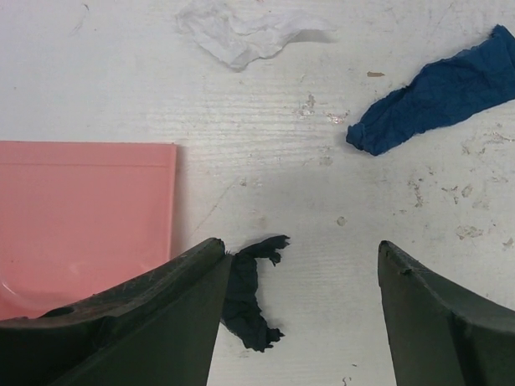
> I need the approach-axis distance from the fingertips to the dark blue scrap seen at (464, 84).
About 14.9cm.
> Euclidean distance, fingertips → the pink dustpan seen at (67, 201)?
About 20.2cm.
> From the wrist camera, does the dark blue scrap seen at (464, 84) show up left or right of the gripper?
Right.
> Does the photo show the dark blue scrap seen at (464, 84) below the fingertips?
No.
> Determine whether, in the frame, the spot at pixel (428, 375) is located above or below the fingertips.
Below.
